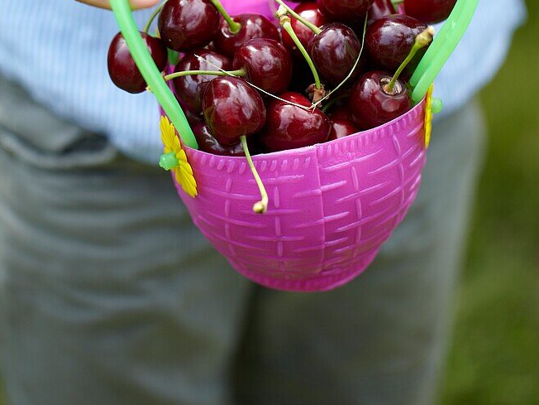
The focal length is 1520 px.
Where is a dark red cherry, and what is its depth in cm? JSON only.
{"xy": [293, 123], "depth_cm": 56.4}
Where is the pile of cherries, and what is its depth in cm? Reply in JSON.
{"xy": [293, 49], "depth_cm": 60.3}
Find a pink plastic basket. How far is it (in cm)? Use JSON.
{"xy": [329, 174], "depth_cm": 56.1}
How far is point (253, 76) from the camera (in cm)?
57.4
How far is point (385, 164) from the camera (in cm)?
57.1
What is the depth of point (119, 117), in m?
0.728
